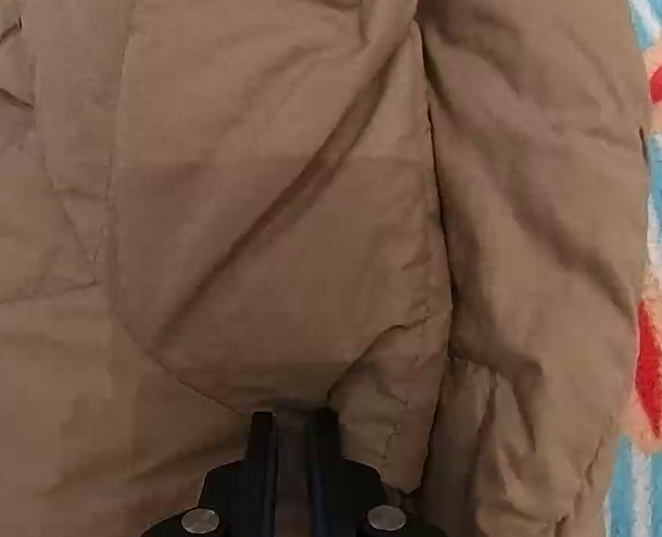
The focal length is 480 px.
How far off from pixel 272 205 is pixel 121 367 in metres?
0.068

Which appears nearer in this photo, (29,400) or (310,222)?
(310,222)

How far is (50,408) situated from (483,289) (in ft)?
0.459

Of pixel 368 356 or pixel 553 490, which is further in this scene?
pixel 368 356

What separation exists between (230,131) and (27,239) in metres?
0.099

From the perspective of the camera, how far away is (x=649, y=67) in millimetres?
139

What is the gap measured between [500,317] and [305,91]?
7.2 cm

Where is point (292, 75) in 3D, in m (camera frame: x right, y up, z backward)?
(-0.009, 0.048, -0.113)

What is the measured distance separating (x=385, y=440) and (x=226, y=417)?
0.042 m

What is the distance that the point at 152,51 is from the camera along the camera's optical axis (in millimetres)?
119

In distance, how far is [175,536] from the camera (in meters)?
0.068

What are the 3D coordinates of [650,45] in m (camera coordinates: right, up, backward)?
(0.122, 0.086, -0.137)

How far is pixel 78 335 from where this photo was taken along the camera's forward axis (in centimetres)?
13.9

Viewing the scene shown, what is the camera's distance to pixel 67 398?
13.6 cm

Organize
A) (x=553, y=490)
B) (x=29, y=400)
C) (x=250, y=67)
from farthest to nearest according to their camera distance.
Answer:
(x=29, y=400), (x=250, y=67), (x=553, y=490)

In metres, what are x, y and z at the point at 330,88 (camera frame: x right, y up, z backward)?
(0.000, 0.044, -0.112)

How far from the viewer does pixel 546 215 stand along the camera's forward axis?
0.351 feet

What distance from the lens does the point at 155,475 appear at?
12.3cm

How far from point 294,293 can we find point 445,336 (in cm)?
4.1

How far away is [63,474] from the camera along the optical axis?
13.0 cm

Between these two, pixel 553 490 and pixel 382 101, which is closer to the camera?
pixel 553 490

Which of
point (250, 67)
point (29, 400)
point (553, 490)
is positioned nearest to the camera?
point (553, 490)

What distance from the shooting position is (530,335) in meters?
0.104
